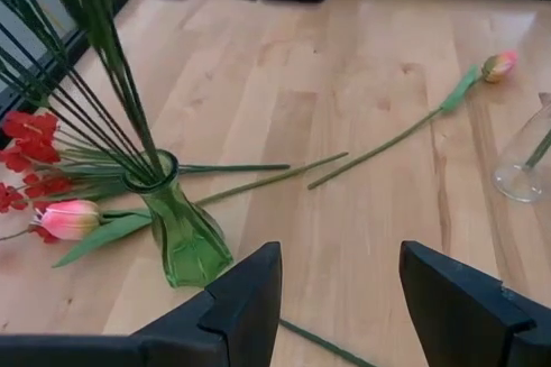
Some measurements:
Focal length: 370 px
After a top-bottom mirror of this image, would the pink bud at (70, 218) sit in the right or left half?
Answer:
left
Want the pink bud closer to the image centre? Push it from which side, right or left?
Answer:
left
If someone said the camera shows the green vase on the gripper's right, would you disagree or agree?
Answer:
disagree
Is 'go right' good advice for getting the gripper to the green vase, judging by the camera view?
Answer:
no
